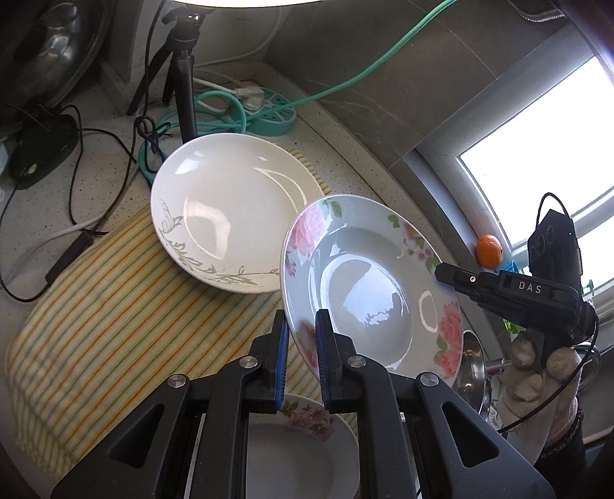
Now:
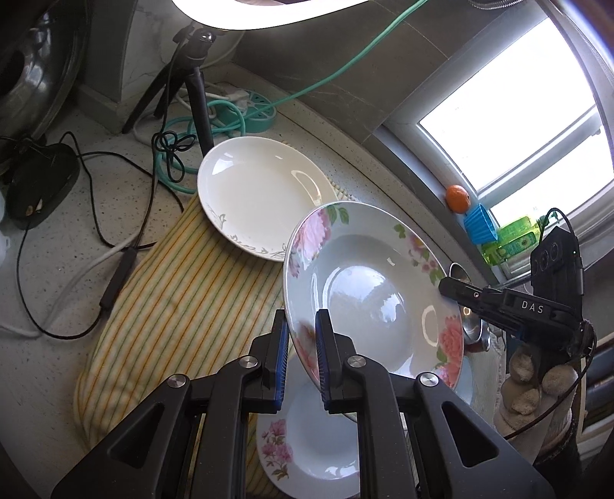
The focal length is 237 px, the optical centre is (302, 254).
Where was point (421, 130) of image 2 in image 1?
[461, 165]
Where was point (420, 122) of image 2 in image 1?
[461, 155]
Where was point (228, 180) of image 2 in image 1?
[200, 179]
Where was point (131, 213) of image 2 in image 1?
[104, 196]
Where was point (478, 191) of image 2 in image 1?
[513, 246]
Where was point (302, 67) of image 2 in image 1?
[332, 72]
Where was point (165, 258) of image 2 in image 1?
[106, 251]
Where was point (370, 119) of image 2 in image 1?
[401, 140]
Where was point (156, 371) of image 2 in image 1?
[70, 359]
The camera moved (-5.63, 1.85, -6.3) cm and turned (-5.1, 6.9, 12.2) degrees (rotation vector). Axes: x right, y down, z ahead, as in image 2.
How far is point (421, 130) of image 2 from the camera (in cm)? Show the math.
Match in image 1: (461, 165)
Lens distortion: too large to triangulate
Depth ≈ 48.4 cm
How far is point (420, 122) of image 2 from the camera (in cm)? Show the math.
Match in image 1: (461, 155)
Lens distortion: too large to triangulate
Depth ≈ 48.3 cm
